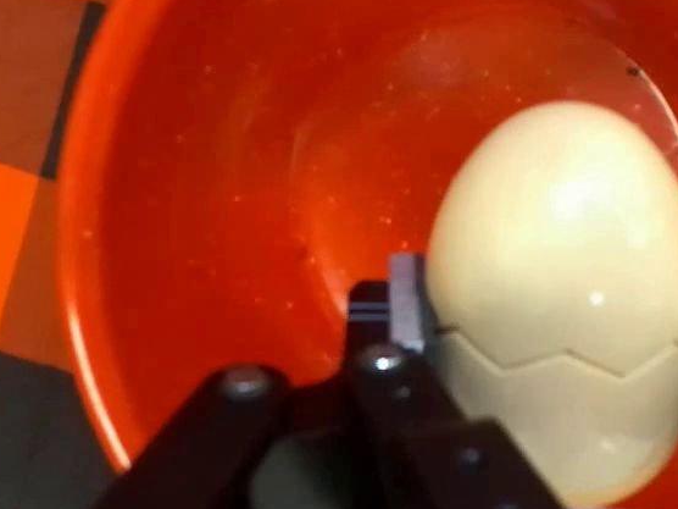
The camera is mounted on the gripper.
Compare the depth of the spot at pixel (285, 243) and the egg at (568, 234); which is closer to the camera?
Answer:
The egg at (568, 234)
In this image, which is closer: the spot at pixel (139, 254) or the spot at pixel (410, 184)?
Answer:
The spot at pixel (139, 254)
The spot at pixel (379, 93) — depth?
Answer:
18.9 cm
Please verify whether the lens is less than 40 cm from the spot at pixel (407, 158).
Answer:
Yes
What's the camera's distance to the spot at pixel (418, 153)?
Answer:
19.1 cm
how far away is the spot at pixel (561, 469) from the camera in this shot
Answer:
13.4 cm
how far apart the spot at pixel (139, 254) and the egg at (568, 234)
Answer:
7.3 cm
